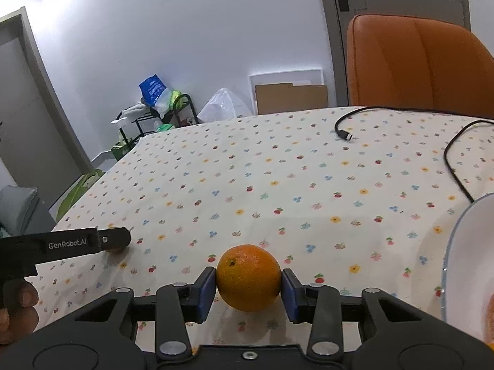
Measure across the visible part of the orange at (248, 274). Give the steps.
Physical span ≈ 3.6 cm
Opposite edges: (248, 244), (248, 311)
Apparent span = 311 - 244 = 67 px
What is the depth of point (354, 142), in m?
0.292
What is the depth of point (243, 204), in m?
0.251
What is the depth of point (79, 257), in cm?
25.2
